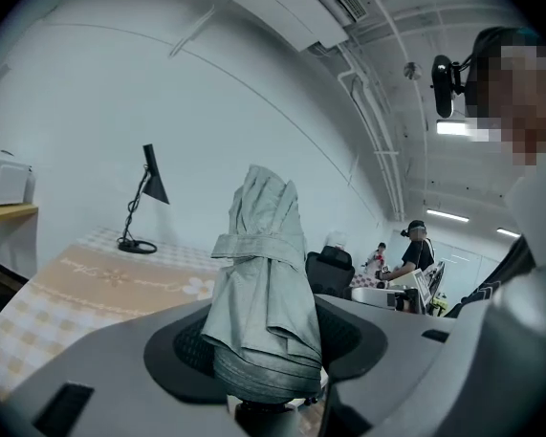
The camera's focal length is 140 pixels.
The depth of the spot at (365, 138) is 197 cm.
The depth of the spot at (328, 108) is 141 cm.
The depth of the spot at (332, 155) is 157 cm.
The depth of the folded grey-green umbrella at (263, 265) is 9 cm.
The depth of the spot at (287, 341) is 7 cm.
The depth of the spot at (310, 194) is 148 cm.
